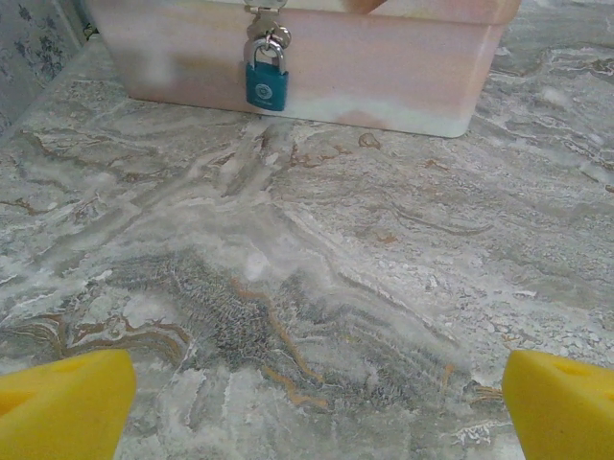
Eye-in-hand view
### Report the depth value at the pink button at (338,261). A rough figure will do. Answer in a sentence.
This photo doesn't show any pink button.

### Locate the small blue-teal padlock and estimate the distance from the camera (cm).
(266,81), 22 cm

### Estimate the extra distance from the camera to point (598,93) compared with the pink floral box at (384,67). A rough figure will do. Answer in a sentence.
The additional distance from the camera to point (598,93), beyond the pink floral box at (384,67), is 5 cm.

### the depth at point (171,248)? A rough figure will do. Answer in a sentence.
The range from the camera to point (171,248) is 19 cm.

